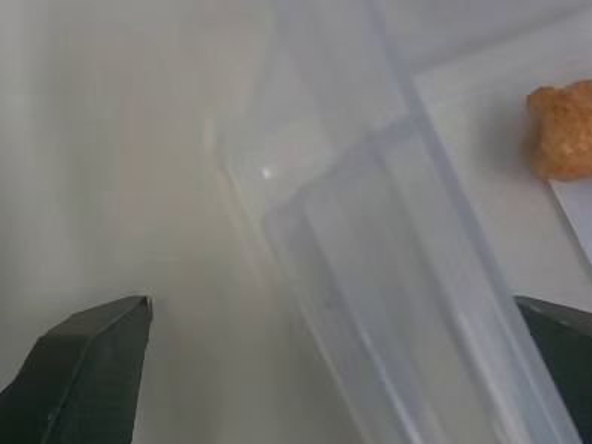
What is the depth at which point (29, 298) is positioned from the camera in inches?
3.91

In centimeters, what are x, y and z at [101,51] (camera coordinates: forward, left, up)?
(11.3, 3.7, 3.2)

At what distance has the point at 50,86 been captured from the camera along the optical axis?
10.9cm

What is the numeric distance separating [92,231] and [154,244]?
1.1 cm

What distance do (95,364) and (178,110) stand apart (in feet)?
0.186

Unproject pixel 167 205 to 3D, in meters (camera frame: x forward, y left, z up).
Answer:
(0.109, 0.024, 0.003)

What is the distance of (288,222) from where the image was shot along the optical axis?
0.119 m

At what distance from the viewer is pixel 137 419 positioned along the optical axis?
98mm

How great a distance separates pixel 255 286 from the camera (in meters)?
0.110

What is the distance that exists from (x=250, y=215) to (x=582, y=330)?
0.199ft

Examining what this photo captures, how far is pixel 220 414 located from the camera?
0.334 ft

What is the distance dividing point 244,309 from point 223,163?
0.028 metres

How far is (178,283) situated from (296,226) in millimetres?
27

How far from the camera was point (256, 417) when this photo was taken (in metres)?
0.103

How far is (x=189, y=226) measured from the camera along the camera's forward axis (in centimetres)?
11.0

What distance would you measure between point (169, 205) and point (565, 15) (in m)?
0.102

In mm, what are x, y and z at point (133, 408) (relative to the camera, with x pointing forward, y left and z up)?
(84, 24, -27)

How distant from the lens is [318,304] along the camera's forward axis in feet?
0.376
